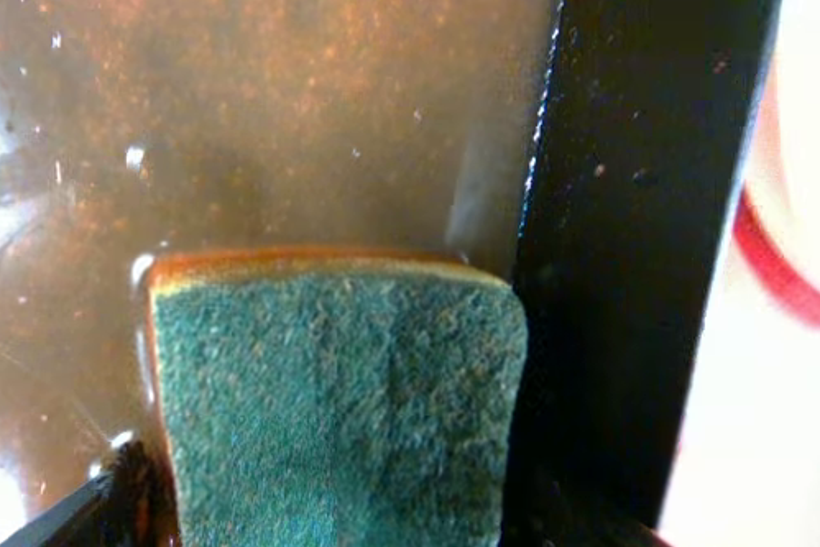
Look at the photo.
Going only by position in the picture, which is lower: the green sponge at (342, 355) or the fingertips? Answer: the fingertips
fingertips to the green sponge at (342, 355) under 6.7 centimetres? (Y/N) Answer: Y
